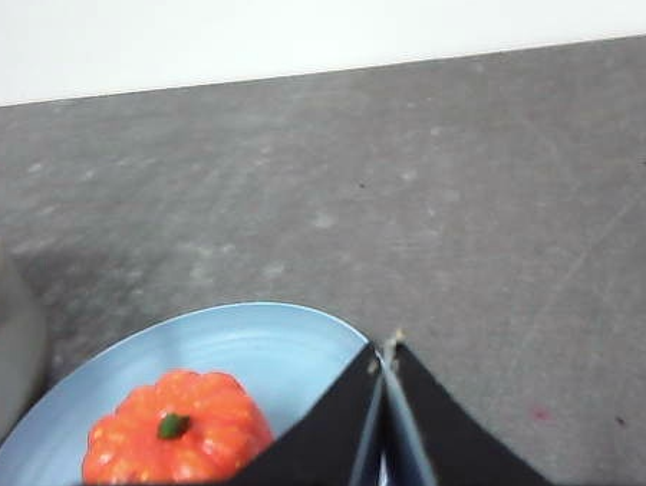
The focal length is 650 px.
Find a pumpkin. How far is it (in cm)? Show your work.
Pixel: (187, 429)
Opposite edges: (92, 428), (268, 424)
Size in pixels = sqrt((268 - 92)**2 + (428 - 424)**2) = 176 px
Real size ~ 7.4 cm
Depth = focal length * real size / size in pixels = 650 * 7.4 / 176 = 27.3 cm
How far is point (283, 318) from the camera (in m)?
0.381
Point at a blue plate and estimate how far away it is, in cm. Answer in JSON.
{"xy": [282, 350], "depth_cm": 37.7}
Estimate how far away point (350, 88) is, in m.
0.727
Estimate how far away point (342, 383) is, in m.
0.107
